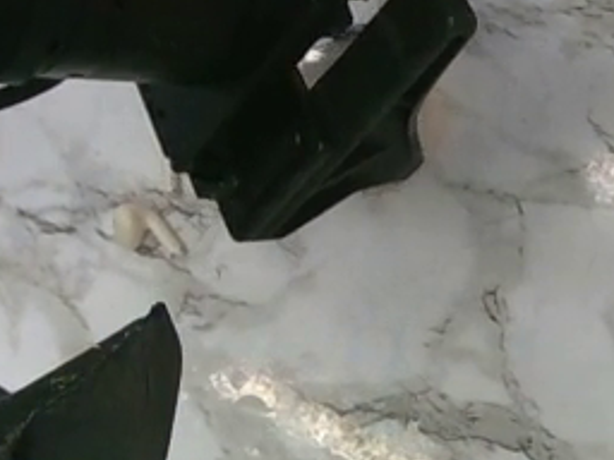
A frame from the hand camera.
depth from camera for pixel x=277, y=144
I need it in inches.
10.3in
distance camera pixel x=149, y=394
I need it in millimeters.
140mm
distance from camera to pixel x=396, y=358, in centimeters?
34.1cm
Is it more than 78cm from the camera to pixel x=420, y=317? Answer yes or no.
no
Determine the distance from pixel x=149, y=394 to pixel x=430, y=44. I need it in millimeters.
120mm
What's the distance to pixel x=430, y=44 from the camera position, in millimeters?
224mm
